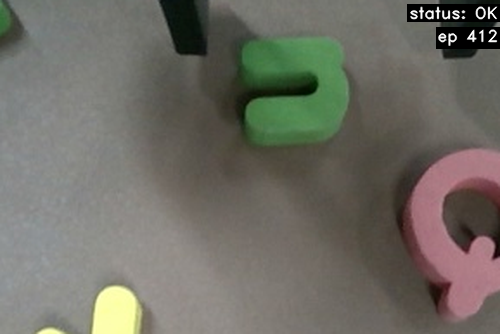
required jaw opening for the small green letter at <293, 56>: 25 mm
